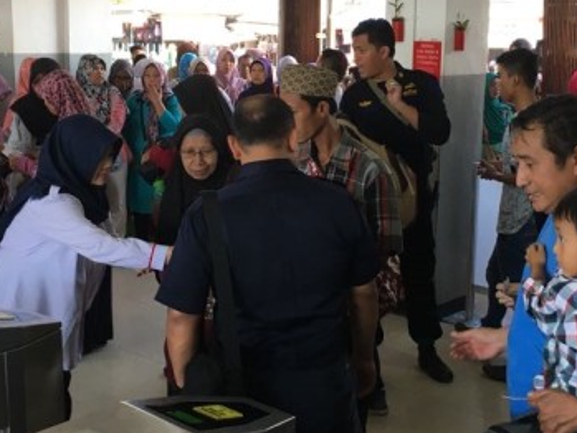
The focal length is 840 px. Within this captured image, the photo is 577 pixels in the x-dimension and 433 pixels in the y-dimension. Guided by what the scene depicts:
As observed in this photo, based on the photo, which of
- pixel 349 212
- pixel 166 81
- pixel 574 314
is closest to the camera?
pixel 574 314

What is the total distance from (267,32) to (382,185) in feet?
32.7

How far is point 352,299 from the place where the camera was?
2278 mm

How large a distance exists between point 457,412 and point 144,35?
10532 mm

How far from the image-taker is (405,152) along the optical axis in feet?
12.8

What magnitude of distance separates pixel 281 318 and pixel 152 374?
7.66ft

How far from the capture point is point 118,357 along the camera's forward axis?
14.5 feet

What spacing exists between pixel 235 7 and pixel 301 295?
11369 millimetres

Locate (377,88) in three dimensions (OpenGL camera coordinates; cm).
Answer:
(41, 59, -387)

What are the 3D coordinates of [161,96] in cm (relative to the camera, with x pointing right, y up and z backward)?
(-99, 93, -662)

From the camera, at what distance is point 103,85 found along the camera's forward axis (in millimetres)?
6194

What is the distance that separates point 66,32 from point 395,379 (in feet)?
17.0

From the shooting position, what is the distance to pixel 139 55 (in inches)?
330

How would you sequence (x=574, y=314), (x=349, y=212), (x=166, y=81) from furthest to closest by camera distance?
1. (x=166, y=81)
2. (x=349, y=212)
3. (x=574, y=314)

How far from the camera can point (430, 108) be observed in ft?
13.0

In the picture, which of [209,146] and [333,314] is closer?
[333,314]

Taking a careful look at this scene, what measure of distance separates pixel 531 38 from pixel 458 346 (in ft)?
29.6

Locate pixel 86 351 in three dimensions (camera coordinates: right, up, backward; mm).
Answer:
(-1051, -704, -4466)

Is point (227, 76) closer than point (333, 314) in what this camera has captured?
No

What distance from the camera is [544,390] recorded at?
162 centimetres

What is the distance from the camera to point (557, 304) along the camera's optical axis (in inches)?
61.7

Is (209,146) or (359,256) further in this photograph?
(209,146)

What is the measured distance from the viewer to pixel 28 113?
492 centimetres
